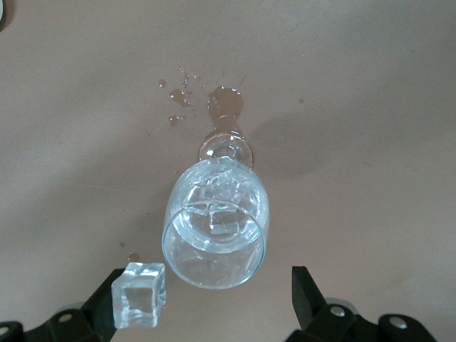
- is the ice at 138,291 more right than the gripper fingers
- nope
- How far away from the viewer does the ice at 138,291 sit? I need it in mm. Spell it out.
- one hundred thirty-six millimetres
